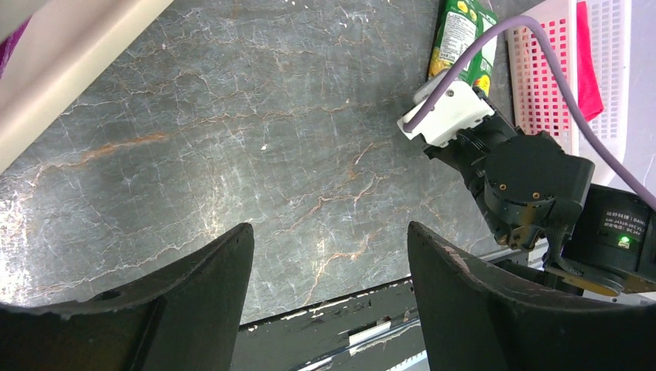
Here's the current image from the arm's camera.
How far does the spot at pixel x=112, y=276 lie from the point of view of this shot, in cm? 23.5 cm
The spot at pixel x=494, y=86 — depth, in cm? 52.1 cm
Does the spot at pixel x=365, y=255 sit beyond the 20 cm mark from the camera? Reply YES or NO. YES
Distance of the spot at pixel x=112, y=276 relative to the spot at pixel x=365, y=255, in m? 0.246 m
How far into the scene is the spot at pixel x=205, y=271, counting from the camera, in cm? 9.3 cm
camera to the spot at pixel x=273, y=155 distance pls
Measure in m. 0.302 m
